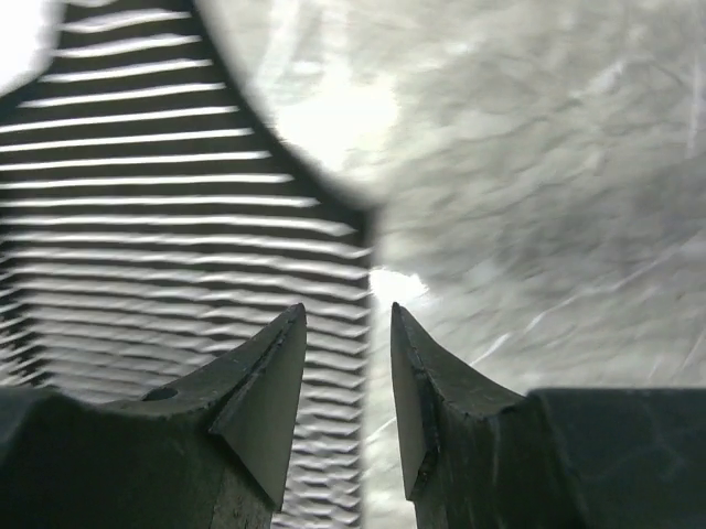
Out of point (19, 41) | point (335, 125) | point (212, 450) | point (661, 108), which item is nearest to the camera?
point (212, 450)

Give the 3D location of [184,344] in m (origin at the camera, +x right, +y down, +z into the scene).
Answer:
(-0.095, 0.044, 0.231)

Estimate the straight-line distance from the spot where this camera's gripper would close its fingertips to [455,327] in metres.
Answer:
0.058

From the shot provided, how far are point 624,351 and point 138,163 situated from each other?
0.738 ft

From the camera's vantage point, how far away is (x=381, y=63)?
0.517 feet

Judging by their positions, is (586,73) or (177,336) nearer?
(586,73)

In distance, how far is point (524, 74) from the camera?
0.146 meters

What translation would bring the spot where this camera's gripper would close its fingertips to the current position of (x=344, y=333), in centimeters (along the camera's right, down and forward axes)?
(-0.2, 1.4, 5.1)

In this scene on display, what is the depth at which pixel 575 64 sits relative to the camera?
0.141 metres

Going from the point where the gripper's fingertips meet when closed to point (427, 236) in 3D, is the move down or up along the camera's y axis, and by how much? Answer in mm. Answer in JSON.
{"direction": "up", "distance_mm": 29}

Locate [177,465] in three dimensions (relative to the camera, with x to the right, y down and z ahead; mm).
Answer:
(-23, 26, 54)

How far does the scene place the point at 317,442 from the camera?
22.8 cm

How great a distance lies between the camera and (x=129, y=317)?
0.776ft

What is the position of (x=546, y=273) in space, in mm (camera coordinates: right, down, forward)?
(71, 4, 166)

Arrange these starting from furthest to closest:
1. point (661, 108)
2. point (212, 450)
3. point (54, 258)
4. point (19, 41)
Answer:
point (54, 258), point (19, 41), point (661, 108), point (212, 450)

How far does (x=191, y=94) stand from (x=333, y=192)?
74 mm

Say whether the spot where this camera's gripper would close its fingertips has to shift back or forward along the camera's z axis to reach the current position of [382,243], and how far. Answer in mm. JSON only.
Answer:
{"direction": "forward", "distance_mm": 31}

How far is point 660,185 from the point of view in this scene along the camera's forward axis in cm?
14.5

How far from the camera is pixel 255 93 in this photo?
17.5 cm

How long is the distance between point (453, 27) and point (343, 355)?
0.469 feet

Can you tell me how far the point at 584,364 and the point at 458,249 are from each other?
0.069 m

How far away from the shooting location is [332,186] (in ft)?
0.586

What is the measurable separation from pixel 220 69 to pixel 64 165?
4.07 inches

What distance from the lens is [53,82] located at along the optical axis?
200 millimetres

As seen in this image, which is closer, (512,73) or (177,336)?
(512,73)

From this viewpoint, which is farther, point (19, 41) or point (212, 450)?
point (19, 41)
